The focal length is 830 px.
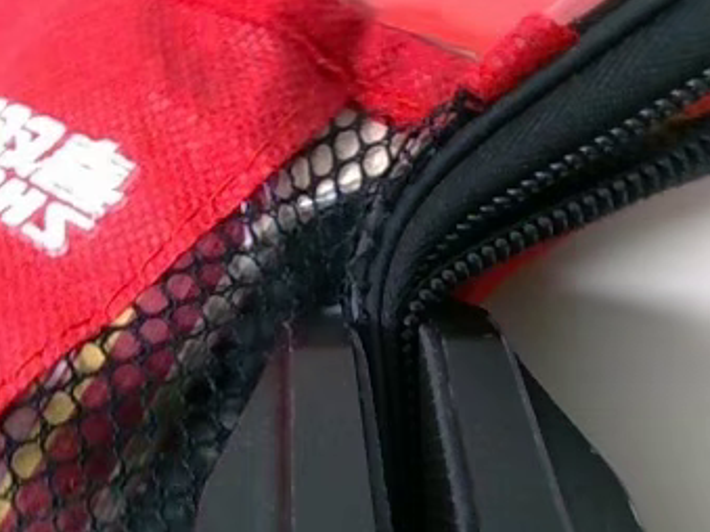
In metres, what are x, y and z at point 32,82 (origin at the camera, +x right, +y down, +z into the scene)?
(-0.046, -0.026, 0.115)

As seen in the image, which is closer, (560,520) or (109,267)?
(560,520)

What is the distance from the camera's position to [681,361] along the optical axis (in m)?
0.089

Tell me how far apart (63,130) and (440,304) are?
0.193ft

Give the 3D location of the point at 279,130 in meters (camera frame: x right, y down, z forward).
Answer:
(-0.009, -0.016, 0.099)

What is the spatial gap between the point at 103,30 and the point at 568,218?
70mm

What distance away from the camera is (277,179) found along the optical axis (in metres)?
0.098

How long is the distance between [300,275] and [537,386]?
0.033m

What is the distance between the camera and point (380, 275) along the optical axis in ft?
0.281

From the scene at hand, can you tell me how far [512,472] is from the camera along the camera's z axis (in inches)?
2.63

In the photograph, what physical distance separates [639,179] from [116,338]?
6.0 cm

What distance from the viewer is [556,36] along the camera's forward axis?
79mm

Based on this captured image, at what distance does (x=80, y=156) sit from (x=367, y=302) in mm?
47

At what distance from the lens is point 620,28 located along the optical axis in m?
0.076

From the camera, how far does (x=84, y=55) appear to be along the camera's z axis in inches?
4.43

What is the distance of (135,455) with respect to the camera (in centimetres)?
9.4

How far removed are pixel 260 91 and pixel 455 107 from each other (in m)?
0.027

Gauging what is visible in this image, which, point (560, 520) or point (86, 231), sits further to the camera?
point (86, 231)

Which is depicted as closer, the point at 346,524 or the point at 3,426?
the point at 346,524

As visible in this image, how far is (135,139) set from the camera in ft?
0.341

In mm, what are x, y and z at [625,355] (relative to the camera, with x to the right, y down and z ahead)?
(29, 10, 91)
